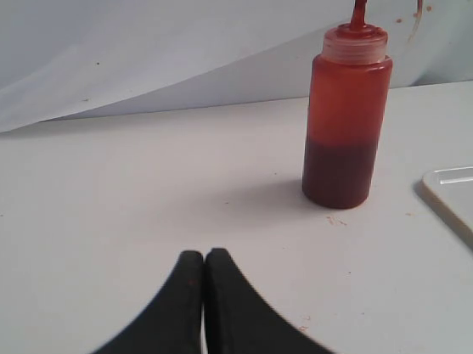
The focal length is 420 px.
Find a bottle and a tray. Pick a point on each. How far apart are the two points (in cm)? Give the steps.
Bottle: pixel (347, 126), depth ≈ 40.6 cm
Tray: pixel (449, 193), depth ≈ 45.9 cm
Offset in the image plane ≈ 14.4 cm
Depth offset = 45.9 - 40.6 = 5.3 cm
Straight-line distance = sqrt(offset in the image plane^2 + depth offset^2) = sqrt(14.4^2 + 5.3^2) = 15.3 cm
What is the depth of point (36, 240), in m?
0.442
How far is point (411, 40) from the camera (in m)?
0.680
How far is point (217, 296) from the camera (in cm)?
9.1
